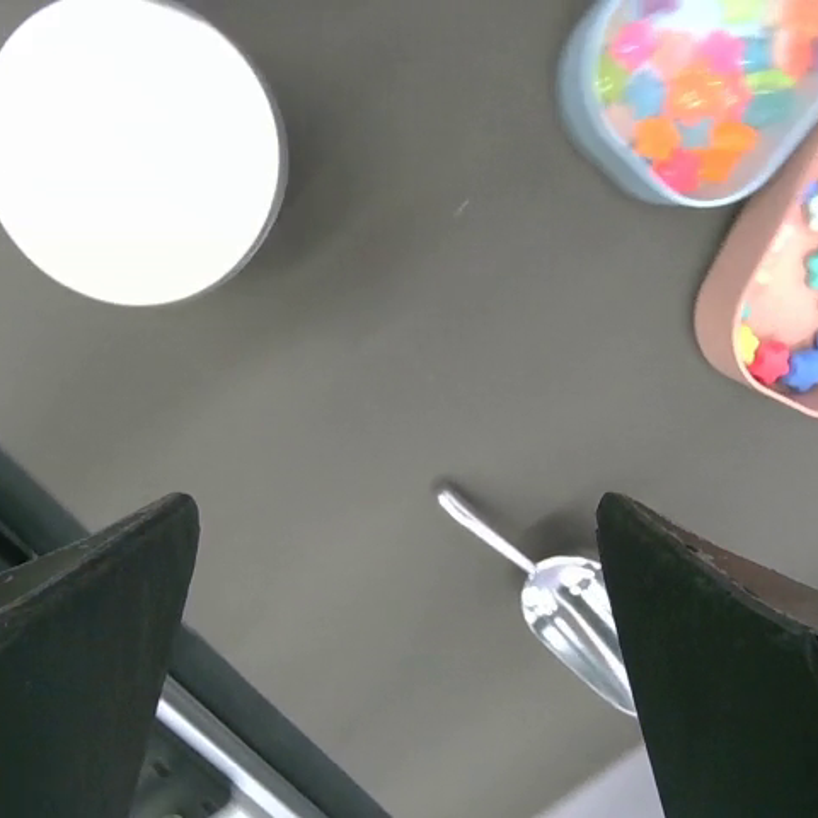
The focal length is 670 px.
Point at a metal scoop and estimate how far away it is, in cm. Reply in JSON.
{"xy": [563, 597], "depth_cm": 35.5}
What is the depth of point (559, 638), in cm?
36.1
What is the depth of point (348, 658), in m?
0.375
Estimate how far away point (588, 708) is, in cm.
41.4
